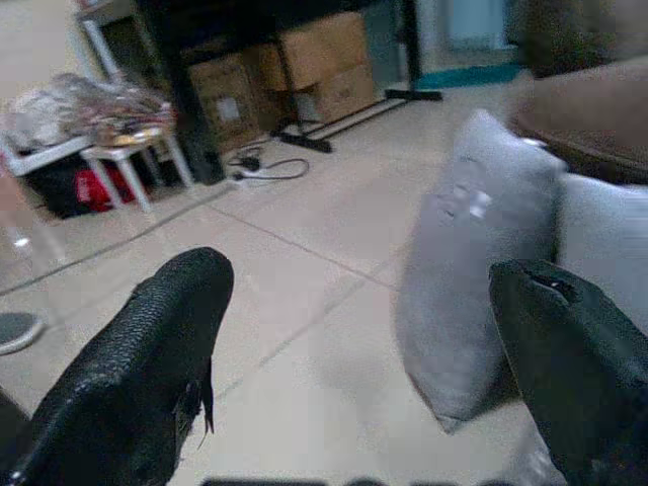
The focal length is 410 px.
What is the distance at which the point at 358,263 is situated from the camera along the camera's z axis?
3.353 ft

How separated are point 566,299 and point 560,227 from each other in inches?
16.35

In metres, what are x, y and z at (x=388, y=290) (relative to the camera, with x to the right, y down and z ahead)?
(0.128, 0.102, 0.917)

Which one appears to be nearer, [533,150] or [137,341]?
[137,341]

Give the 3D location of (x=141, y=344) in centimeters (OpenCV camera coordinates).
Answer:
(-2.9, 1.6, 6.4)

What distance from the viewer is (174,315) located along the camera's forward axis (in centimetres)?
7.1

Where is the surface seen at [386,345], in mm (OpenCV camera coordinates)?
(106, 194, 790)

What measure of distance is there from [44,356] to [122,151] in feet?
2.49

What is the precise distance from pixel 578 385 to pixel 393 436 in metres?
0.63

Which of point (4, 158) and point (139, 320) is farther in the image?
point (4, 158)

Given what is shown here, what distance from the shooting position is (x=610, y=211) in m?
0.39

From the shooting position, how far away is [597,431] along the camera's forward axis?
0.07 metres

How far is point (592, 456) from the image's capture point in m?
0.07

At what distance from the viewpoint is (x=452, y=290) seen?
0.55 meters

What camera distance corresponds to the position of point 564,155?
0.51 metres

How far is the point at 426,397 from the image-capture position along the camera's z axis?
0.68 m

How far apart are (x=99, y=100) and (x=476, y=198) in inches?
54.69

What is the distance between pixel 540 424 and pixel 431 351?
1.814 feet

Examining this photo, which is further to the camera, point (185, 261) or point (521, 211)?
point (521, 211)

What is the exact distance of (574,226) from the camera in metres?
0.41

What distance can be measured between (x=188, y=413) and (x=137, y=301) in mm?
22

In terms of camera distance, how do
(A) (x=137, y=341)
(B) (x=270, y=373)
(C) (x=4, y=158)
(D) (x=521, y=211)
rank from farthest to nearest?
(C) (x=4, y=158)
(B) (x=270, y=373)
(D) (x=521, y=211)
(A) (x=137, y=341)

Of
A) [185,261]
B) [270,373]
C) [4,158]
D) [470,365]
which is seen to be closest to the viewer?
[185,261]
